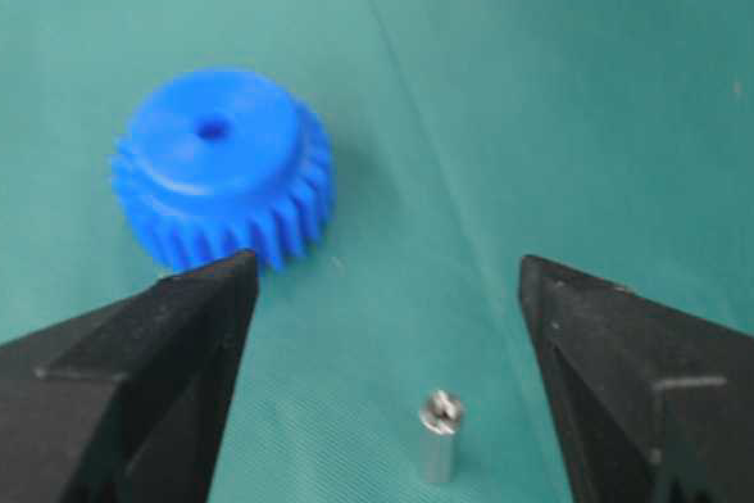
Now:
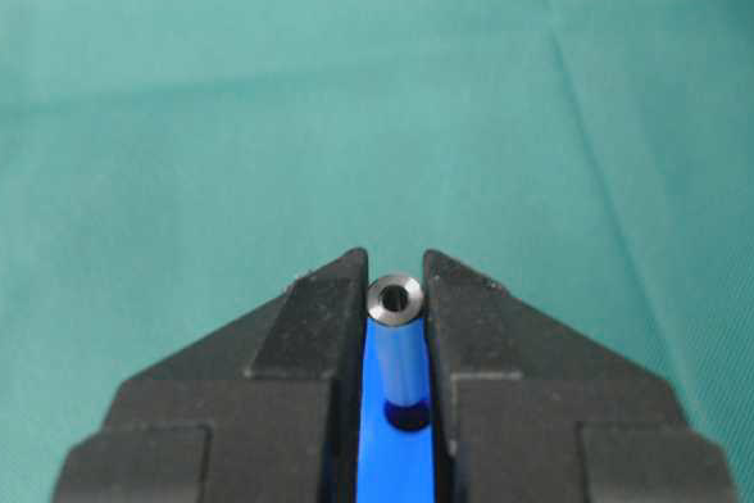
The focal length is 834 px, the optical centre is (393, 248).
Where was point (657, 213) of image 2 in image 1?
[414, 42]
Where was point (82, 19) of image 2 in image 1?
out of view
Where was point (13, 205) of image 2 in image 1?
out of view
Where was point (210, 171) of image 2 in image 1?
[69, 37]
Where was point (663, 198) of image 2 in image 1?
[420, 32]
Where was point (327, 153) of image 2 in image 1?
[162, 19]
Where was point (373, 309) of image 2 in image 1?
moved
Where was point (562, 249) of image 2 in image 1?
[342, 69]
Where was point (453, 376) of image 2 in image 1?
on the gripper
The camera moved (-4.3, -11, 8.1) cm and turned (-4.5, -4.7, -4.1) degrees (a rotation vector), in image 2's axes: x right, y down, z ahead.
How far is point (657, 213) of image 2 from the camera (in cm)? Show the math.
Same point in image 1: (414, 42)
Lens distortion: small
Corrected for the turn = (414, 42) rotated by (4.5, 4.7, 4.1) degrees = (502, -26)
Shift in y = -26 − 213 = -239 px
Pixels from centre = -26 − 248 = -274 px
Depth = (focal length × move down − pixels from centre × move ahead) / shift = (834 × (-11) − (-274) × 8.1) / (-239) = (-9174 − (-2219.4)) / (-239) = -6954.6 / (-239) = 29.1 cm
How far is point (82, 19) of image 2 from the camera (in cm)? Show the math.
Same point in image 1: out of view, so can't triangulate
Depth ≈ 35.2 cm
